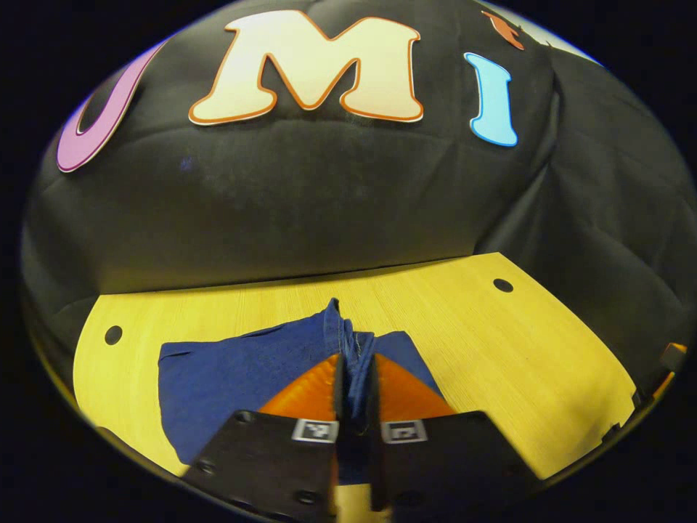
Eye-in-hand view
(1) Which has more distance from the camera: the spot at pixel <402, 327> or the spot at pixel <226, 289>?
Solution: the spot at pixel <226, 289>
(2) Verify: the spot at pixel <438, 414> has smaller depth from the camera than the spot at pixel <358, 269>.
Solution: yes
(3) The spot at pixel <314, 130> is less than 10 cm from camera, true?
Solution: no
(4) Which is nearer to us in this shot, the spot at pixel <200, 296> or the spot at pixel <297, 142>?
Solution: the spot at pixel <297, 142>
